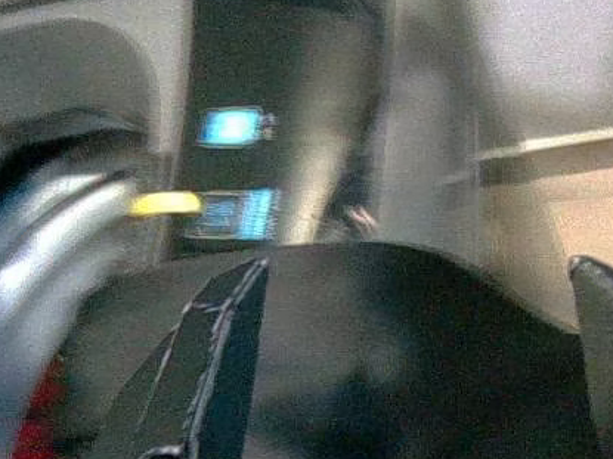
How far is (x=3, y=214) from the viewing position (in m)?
0.401

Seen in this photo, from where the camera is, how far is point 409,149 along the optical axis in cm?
23.8

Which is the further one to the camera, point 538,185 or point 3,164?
point 538,185

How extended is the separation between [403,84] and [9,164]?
26.9 cm

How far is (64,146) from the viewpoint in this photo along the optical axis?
39.8 centimetres

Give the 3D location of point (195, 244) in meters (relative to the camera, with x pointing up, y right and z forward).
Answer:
(-0.007, -0.049, 0.271)

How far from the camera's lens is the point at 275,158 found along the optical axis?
260 mm

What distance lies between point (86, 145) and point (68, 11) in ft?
0.391

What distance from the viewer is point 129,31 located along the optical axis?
0.946 feet

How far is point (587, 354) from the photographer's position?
0.338ft

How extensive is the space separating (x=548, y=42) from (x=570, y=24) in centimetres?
3.2

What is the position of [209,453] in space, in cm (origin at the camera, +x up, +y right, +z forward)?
(-2.8, -1.2, 7.6)

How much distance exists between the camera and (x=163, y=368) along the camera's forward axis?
8.2 centimetres

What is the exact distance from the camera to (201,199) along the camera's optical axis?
27.7 cm

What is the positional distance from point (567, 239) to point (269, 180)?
71.9 cm

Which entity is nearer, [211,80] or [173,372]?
[173,372]

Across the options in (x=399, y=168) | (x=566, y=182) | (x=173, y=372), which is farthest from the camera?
(x=566, y=182)
